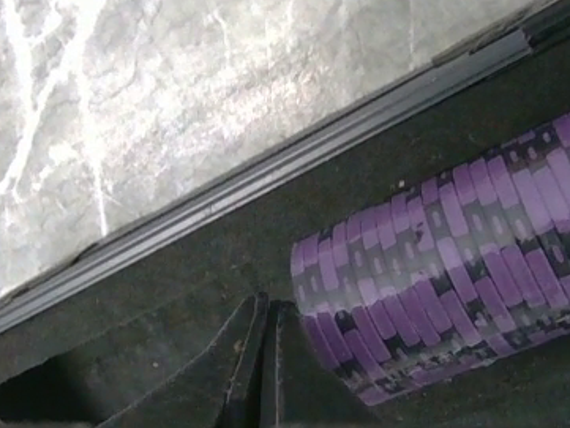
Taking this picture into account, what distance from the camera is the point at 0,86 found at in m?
0.216

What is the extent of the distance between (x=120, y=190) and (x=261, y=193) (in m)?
0.084

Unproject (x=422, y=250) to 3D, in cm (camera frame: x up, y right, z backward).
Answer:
(-0.7, 2.5, -12.6)

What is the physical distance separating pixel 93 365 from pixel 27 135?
78 mm

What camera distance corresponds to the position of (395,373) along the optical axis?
0.132 meters

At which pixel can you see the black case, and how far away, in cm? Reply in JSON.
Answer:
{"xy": [324, 158], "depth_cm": 14.0}

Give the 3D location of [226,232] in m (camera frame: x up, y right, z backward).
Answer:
(-0.004, -0.013, -0.151)

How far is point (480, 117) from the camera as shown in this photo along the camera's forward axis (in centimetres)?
12.9

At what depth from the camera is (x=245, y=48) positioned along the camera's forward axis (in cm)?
19.1

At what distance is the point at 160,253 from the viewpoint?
0.157 metres

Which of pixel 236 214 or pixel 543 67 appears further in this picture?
pixel 236 214

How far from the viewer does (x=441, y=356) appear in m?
0.129

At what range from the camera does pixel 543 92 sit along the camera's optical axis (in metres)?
0.124

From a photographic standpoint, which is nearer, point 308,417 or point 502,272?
point 308,417

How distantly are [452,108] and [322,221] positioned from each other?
0.035m

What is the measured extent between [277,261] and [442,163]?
1.66 inches

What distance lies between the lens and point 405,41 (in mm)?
179

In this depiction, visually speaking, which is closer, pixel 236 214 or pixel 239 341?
pixel 239 341
